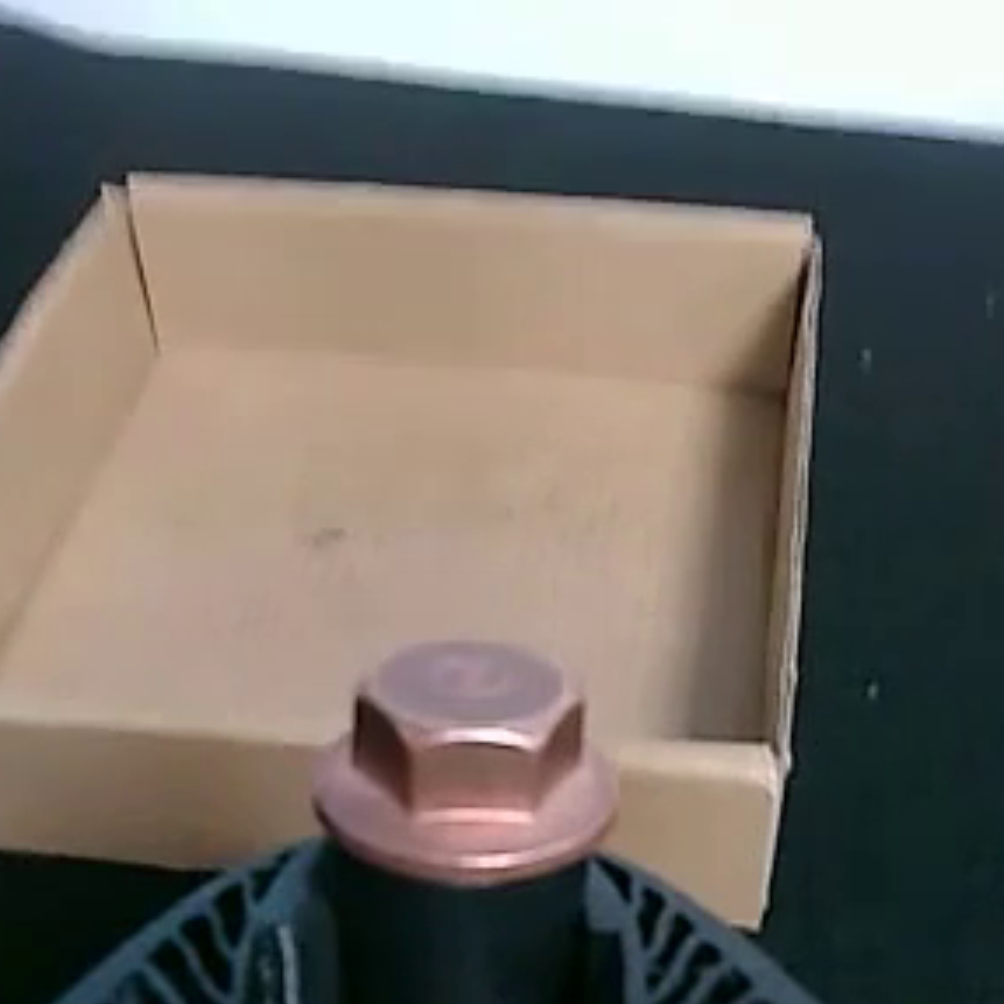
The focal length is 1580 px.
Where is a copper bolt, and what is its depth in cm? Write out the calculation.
Pixel: (463, 778)
Opposite edges: (323, 762), (599, 762)
Apparent size = 599 − 323 = 276 px
Physical size ≈ 2.1 cm
Distance from the camera = focal length × physical size ÷ apparent size = 1580 × 2.1 ÷ 276 = 12.0 cm
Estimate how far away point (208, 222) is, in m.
0.365
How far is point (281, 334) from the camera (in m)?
0.382
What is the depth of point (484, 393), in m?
0.373
